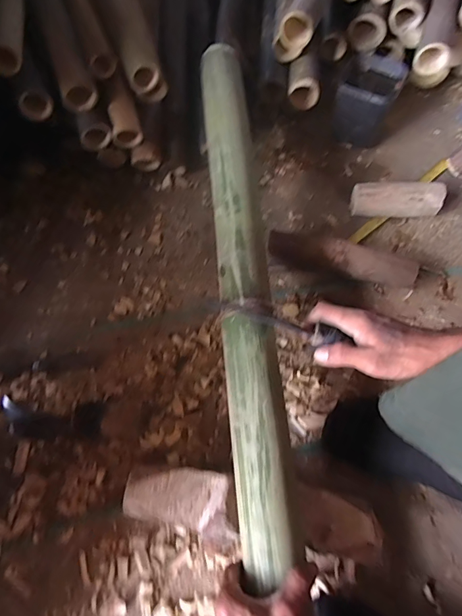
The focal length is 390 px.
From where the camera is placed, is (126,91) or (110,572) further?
(126,91)

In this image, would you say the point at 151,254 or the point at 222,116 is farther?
the point at 151,254

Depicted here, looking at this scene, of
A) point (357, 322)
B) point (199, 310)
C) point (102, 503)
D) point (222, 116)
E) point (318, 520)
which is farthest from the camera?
point (199, 310)

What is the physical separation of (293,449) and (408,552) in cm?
19.1

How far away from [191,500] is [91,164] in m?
0.661

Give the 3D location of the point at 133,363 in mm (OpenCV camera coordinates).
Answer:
(-160, 91, 642)

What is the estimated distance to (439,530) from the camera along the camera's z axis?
52.7 centimetres

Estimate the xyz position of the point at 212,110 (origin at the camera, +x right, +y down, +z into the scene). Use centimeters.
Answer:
(-3.0, -32.0, 63.4)

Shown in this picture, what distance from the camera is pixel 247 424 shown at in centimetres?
46.4

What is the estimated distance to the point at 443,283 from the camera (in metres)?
0.671

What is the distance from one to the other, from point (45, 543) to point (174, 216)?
0.571m

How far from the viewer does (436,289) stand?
2.196 feet

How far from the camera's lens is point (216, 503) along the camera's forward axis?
50.6cm

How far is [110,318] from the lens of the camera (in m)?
0.684

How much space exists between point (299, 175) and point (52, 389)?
597mm

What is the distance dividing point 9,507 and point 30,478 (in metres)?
0.043

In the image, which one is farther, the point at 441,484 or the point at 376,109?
the point at 376,109

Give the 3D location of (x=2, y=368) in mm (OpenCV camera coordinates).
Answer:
(-377, 100, 647)

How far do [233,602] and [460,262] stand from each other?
0.618 m

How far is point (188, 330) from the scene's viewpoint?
0.662 m

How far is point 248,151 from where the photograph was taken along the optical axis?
0.605 meters

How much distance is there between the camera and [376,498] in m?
0.551

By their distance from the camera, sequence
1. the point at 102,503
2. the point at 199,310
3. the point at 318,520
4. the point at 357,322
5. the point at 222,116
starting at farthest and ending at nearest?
the point at 199,310 > the point at 222,116 > the point at 102,503 > the point at 318,520 > the point at 357,322
